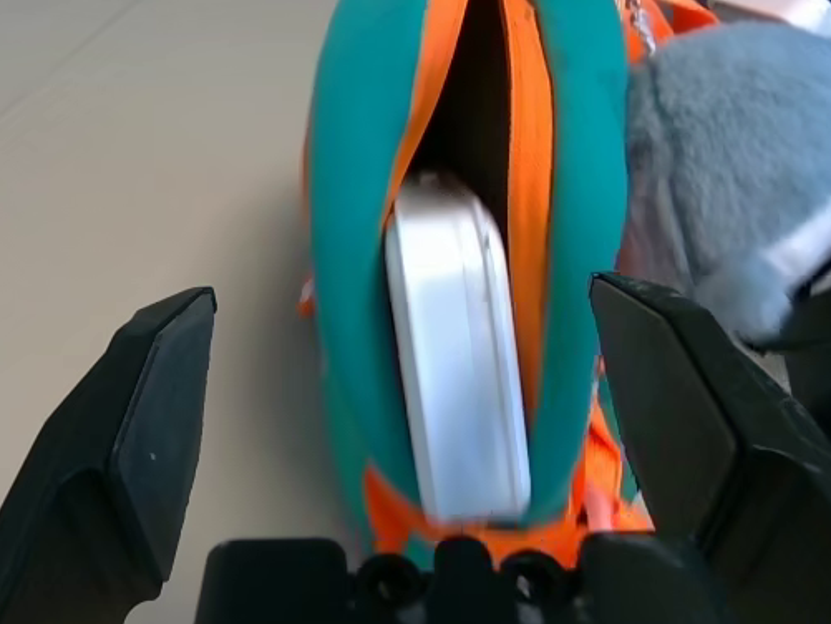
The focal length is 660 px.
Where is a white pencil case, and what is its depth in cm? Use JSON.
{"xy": [455, 341], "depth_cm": 16.3}
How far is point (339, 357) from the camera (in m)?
0.18
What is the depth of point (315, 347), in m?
0.38
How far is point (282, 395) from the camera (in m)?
0.36
